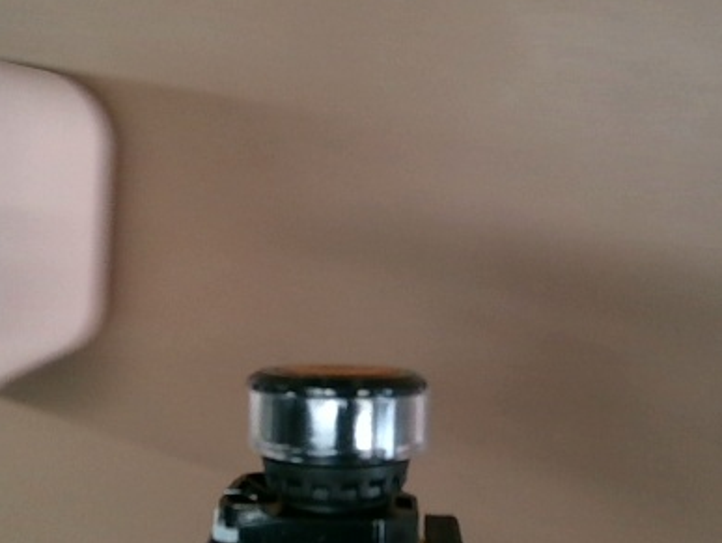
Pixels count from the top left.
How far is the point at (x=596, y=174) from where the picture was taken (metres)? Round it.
0.40 m.

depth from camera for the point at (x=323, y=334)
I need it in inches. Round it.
18 in.

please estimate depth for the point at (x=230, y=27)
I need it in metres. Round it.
0.46 m.

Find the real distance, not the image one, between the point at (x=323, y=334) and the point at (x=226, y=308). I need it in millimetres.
72 mm.

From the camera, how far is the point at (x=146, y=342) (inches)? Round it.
20 in.

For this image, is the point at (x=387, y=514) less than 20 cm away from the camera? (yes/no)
Yes.

